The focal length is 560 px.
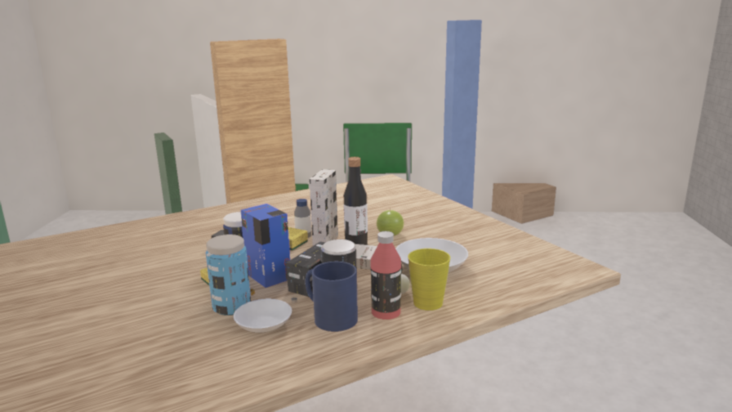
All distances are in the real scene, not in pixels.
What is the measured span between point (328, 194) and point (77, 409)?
730 millimetres

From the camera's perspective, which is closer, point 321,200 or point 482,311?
point 482,311

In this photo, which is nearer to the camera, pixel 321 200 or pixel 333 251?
pixel 333 251

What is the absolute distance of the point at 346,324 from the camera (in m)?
1.070

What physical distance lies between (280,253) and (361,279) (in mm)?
191

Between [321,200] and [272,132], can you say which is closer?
[321,200]

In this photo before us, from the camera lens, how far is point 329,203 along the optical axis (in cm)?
142.6

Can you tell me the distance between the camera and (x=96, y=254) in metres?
1.430

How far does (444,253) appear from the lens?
3.773ft

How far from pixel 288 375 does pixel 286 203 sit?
896 millimetres

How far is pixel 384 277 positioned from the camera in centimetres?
107.7

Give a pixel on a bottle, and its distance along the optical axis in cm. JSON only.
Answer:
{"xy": [302, 216], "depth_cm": 148.6}

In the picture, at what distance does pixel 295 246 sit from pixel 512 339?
63.96 inches

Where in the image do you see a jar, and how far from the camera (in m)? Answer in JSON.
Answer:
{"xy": [227, 273], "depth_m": 1.095}

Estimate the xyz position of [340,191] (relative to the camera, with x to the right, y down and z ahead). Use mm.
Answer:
(-87, -48, 1892)

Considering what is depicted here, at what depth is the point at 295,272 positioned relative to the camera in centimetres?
119.7

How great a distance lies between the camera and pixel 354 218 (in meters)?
1.405

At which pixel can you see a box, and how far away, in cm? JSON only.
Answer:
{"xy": [323, 206], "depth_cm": 139.6}

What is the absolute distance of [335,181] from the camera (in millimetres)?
1457

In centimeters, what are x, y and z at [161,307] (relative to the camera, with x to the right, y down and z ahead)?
(-42.5, 21.1, 116.7)
